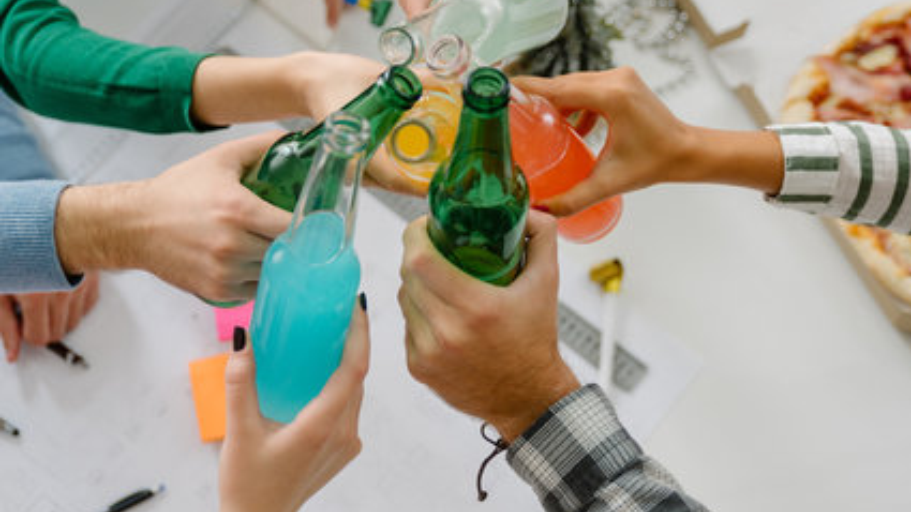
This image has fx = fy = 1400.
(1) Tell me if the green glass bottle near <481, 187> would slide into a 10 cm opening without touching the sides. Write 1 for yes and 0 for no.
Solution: 1
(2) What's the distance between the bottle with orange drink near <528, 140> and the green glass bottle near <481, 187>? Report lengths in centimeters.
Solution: 13.1
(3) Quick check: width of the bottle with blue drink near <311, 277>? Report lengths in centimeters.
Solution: 5.5
